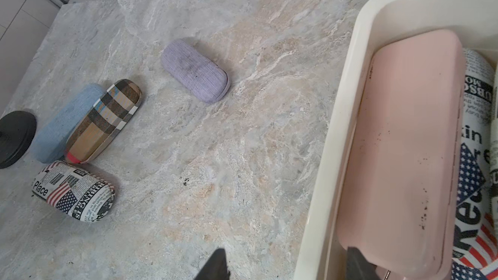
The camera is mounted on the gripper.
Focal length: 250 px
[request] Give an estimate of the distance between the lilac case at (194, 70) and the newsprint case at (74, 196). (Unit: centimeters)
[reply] 26.2 centimeters
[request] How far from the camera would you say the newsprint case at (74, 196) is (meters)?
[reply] 0.396 meters
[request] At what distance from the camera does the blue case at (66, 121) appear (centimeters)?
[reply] 46.7 centimeters
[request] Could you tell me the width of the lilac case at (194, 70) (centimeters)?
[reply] 6.1 centimeters
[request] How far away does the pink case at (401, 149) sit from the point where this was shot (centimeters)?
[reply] 17.3 centimeters
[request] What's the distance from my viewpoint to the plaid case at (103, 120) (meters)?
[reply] 0.450 meters
